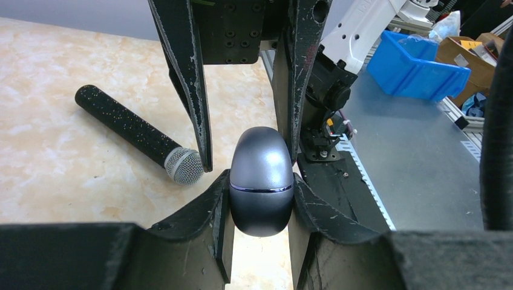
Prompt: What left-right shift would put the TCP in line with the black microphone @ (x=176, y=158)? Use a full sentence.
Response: The lateral offset of the black microphone @ (x=176, y=158) from the gripper fingertips is 109 mm left.

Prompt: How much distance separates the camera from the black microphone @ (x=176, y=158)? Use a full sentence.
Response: The camera is separated from the black microphone @ (x=176, y=158) by 340 mm.

